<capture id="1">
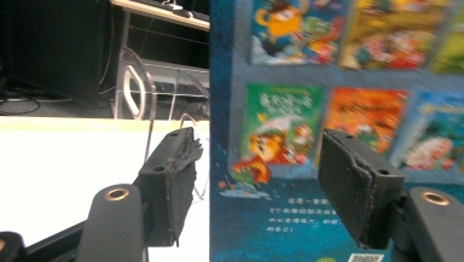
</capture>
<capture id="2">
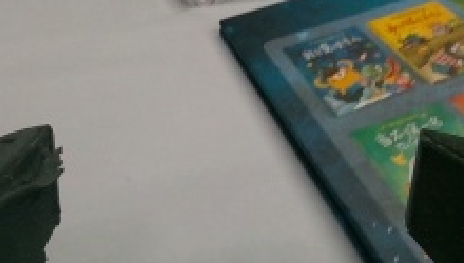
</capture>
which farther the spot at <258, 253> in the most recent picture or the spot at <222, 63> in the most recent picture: the spot at <222, 63> in the most recent picture
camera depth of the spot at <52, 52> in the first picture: 1.50 metres
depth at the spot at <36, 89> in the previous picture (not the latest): 1.63 metres
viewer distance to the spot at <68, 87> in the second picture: 0.21 metres
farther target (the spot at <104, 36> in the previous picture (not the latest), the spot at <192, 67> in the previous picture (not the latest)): the spot at <192, 67> in the previous picture (not the latest)
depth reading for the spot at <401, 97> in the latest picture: 0.20 metres
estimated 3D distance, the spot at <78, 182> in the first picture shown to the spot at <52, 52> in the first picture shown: 1.56 metres
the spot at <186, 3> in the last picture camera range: 0.27 metres
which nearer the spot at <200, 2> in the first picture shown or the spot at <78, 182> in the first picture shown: the spot at <78, 182> in the first picture shown
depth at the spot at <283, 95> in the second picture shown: 0.21 metres
